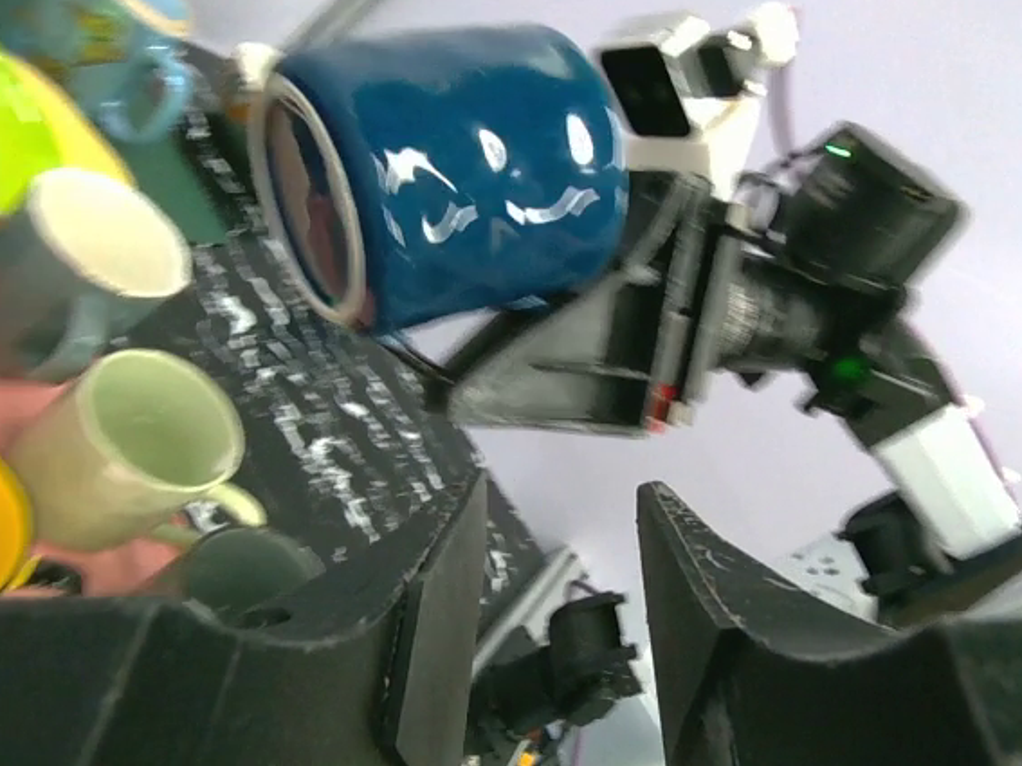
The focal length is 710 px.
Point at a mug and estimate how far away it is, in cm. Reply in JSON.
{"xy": [440, 177], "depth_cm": 18.2}
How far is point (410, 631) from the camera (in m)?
0.07
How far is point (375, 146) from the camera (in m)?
0.17
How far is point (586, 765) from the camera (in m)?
0.69
